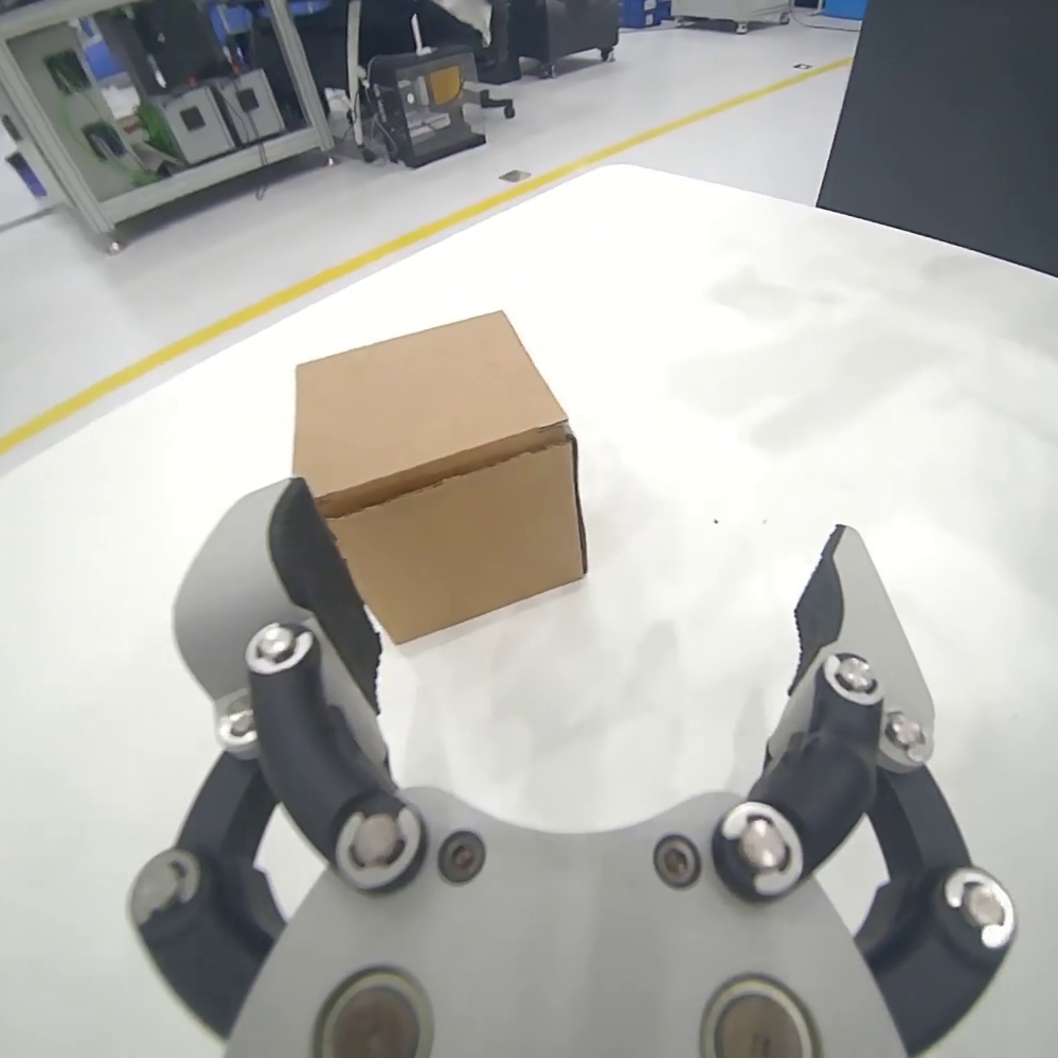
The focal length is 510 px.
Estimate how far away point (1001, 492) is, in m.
0.228
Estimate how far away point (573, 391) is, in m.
0.298
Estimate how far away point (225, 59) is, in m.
2.516
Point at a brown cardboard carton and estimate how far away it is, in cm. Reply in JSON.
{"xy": [432, 446], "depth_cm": 15.0}
